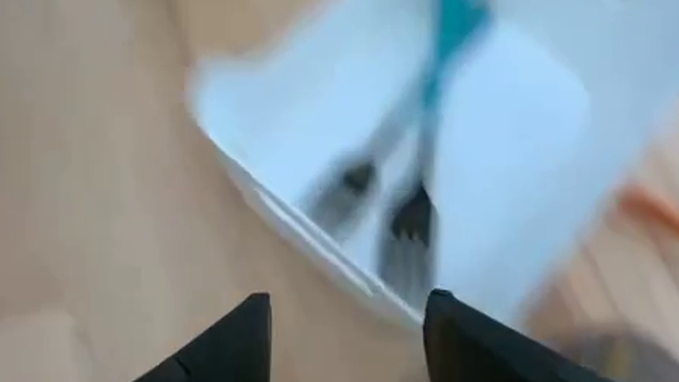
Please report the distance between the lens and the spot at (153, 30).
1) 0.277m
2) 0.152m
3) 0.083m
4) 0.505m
1
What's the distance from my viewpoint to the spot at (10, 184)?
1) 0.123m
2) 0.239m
2
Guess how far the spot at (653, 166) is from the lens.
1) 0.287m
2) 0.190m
1
